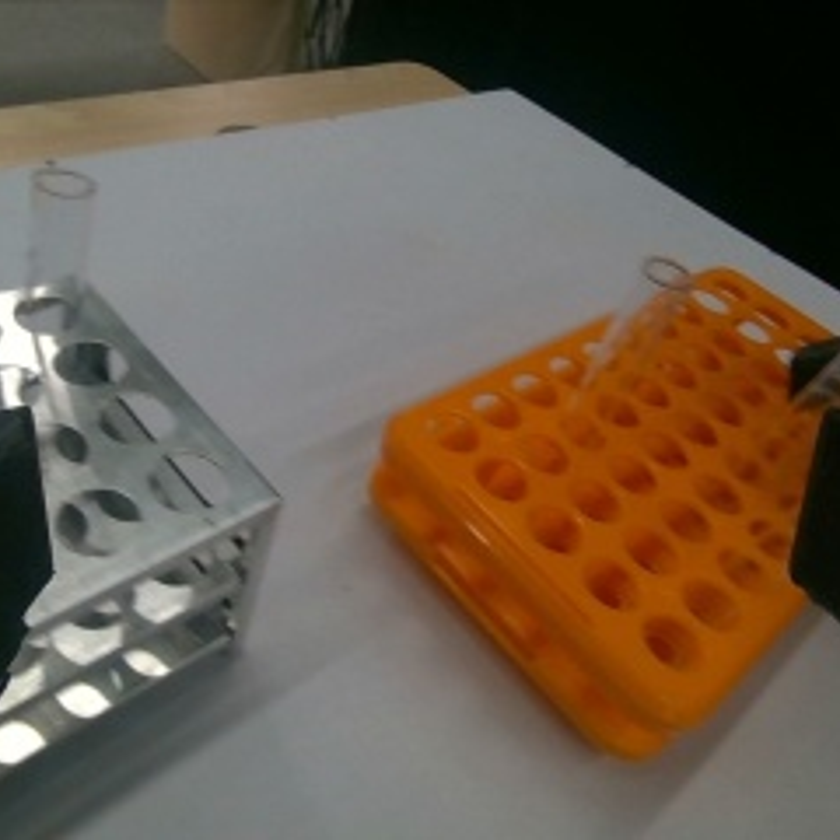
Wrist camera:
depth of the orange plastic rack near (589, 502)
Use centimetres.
roughly 25.0 centimetres
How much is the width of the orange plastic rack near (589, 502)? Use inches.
roughly 4.8 inches
